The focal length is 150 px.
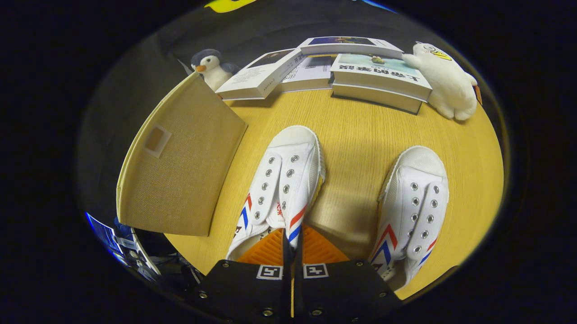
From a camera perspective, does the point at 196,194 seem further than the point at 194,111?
Yes

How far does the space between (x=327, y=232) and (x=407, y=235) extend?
0.314 feet

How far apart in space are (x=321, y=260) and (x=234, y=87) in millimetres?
362

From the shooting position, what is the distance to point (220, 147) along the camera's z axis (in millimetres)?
225

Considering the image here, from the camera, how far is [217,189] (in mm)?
228

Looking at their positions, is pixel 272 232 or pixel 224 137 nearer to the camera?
pixel 272 232

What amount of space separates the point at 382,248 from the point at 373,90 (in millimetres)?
246

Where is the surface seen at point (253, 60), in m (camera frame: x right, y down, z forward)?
(-0.188, -0.581, 0.493)

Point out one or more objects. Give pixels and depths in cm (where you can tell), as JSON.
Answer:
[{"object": "beige fabric storage box", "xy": [180, 171], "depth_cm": 15.6}, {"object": "wooden table", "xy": [356, 131], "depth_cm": 20.6}, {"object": "white seal plush", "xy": [446, 85]}, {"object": "penguin plush", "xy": [212, 68], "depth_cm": 27.5}]

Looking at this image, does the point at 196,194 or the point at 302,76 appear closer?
the point at 196,194

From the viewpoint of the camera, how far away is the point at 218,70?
11.57 inches

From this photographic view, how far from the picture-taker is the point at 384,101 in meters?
0.191

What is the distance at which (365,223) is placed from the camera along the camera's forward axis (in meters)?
0.150

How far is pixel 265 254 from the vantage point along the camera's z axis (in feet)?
0.281

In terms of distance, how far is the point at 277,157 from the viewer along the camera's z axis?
155mm

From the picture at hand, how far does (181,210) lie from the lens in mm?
160

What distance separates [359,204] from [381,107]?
0.643 ft

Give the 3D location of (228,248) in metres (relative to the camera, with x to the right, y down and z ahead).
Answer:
(-0.106, 0.149, 0.189)
